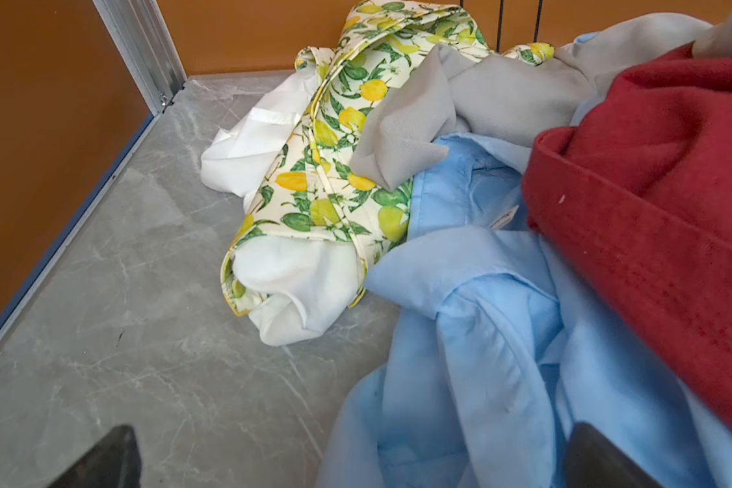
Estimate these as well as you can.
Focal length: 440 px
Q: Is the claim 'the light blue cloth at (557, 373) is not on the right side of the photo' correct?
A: no
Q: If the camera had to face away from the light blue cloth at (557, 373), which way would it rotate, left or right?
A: left
